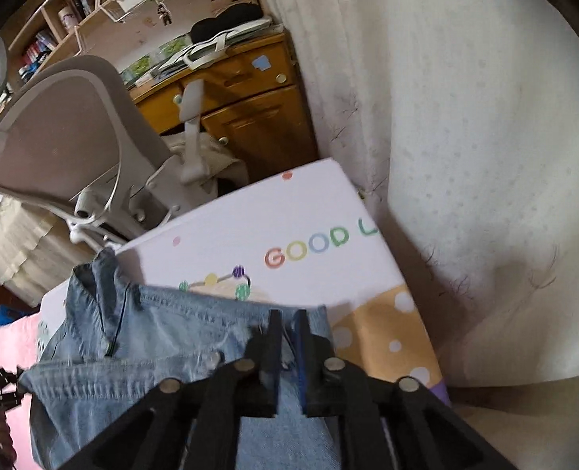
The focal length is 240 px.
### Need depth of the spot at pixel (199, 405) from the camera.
6 cm

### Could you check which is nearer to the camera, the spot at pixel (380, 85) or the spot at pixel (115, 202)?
The spot at pixel (380, 85)

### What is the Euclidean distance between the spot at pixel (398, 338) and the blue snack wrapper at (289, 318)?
Not visible

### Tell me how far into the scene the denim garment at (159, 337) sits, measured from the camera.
20 cm

